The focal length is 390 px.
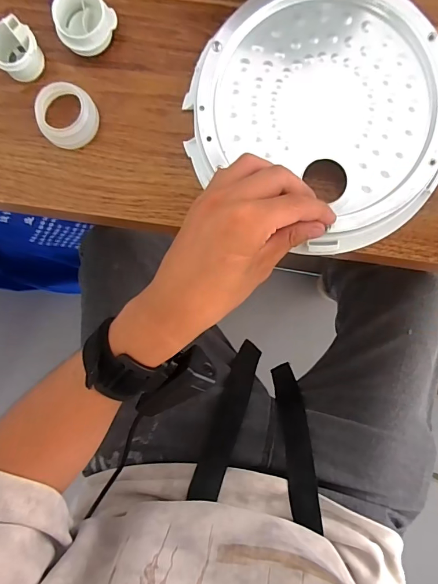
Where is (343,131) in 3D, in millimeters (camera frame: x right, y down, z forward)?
(94, -118, 308)

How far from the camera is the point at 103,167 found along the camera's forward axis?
0.325 meters

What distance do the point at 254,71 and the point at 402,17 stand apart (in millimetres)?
111

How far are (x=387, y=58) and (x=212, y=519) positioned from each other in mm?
401

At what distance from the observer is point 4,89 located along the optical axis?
33.4 centimetres

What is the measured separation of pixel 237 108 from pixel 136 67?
0.294 ft

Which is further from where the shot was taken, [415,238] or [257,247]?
[415,238]

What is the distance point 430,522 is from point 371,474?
2.032 feet

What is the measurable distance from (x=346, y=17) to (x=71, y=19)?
8.07 inches

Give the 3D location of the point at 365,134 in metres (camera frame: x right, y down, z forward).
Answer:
(0.111, -0.115, 0.307)

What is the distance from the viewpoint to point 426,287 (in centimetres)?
48.7

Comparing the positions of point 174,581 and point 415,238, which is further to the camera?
point 415,238

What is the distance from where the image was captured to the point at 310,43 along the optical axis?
31.1 cm

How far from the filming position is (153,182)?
32.1cm

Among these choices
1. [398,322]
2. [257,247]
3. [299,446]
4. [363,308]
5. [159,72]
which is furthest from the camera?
[363,308]

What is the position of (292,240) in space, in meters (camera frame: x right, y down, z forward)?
(0.051, -0.034, 0.276)

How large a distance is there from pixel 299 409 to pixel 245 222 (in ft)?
1.014

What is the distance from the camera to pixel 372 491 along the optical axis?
17.08 inches

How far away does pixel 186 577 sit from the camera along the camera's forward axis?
0.273 m

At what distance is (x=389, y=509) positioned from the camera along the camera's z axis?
437mm

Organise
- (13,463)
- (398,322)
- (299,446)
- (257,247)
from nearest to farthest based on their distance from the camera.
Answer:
(257,247) → (13,463) → (299,446) → (398,322)

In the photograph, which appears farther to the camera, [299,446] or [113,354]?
[299,446]

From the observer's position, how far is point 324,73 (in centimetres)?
31.1
